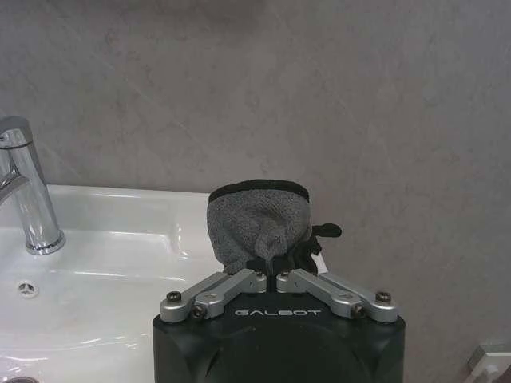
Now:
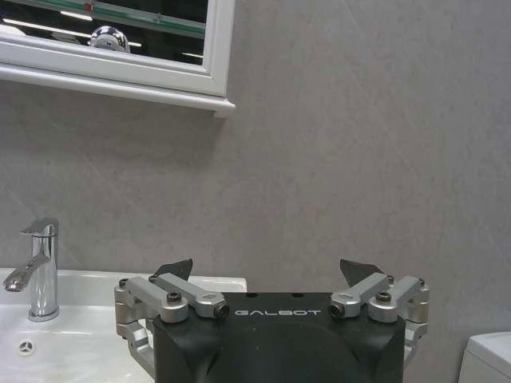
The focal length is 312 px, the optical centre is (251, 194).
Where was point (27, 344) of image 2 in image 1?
[27, 285]
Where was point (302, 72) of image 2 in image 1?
out of view
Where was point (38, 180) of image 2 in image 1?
out of view
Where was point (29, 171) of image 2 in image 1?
out of view
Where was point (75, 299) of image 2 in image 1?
[84, 223]
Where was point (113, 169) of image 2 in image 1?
[104, 33]
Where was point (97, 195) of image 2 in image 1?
[87, 77]
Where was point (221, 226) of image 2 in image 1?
[276, 125]
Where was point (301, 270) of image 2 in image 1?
[383, 189]
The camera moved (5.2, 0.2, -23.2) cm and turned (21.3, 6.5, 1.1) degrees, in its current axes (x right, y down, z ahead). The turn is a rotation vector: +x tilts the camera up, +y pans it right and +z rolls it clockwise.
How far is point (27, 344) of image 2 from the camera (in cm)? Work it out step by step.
In image 1: (27, 285)
Lens distortion: small
Corrected for the turn = (27, 285) rotated by (-21.3, -6.5, -1.1) degrees = (-91, 462)
Shift in x = -91 - 27 = -118 px
Pixels from centre = -91 - 251 = -342 px
Depth = (focal length × move right - pixels from centre × move ahead) / shift = (312 × 5.2 - (-342) × (-23.2)) / (-118) = (1622.4 - 7934.4) / (-118) = -6312 / (-118) = 53.5 cm
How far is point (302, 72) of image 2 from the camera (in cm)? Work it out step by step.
In image 1: out of view, so can't triangulate
Depth ≈ 71.2 cm
